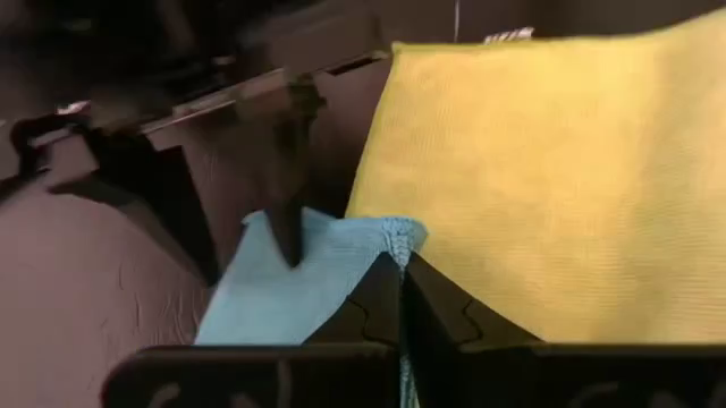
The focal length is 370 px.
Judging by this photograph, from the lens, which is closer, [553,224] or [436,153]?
[553,224]

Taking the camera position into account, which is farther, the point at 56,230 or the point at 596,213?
the point at 56,230

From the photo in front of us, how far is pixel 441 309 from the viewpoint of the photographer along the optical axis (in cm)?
7.0

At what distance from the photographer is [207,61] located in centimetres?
14.0

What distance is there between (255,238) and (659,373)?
7.65 inches

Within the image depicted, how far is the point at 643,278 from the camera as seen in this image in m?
0.126

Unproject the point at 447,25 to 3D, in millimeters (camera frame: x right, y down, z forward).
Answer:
(47, -105, 211)

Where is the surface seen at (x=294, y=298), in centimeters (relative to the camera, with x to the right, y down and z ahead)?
(-3.5, 4.5, 18.0)

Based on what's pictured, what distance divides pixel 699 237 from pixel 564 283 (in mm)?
45

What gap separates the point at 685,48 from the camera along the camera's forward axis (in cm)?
14.5

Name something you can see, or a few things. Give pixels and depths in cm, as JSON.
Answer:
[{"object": "yellow-green towel", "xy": [545, 170], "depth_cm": 15.4}, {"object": "turquoise towel", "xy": [284, 288], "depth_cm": 18.5}]

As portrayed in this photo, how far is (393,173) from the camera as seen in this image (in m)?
0.188

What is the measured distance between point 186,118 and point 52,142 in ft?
0.196

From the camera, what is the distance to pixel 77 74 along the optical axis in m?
0.134

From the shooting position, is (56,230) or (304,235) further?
(56,230)

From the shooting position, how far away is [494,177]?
164 mm

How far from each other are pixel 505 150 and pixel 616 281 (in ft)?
0.224

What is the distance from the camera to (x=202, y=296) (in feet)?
0.709
